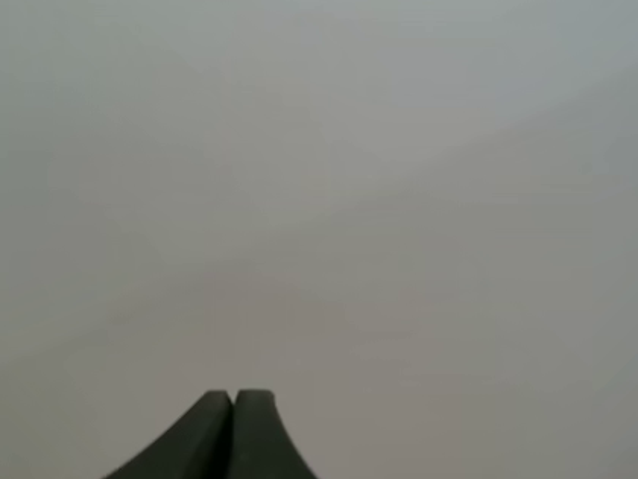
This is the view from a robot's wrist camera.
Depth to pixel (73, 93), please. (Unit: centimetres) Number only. 27.0
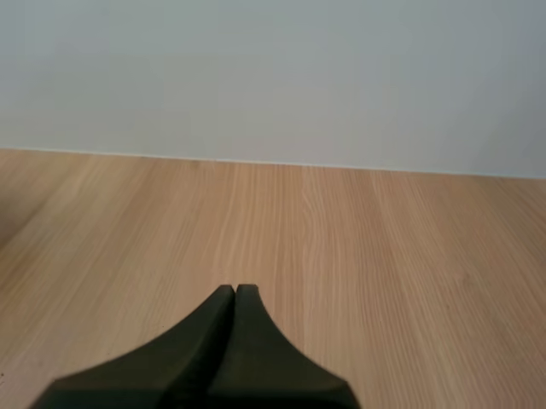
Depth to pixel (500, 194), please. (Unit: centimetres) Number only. 38.1
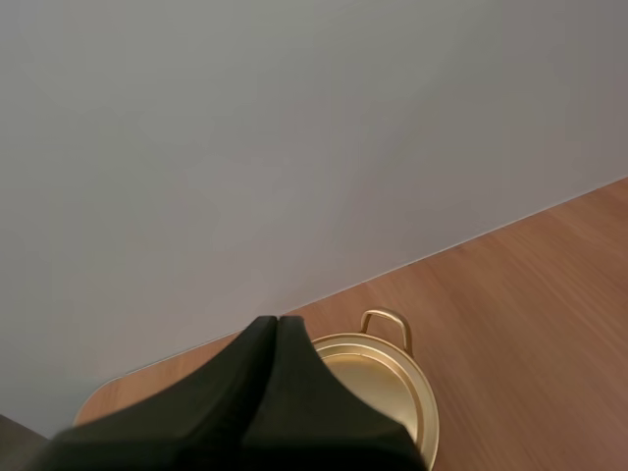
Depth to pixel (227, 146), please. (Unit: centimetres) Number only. 36.2
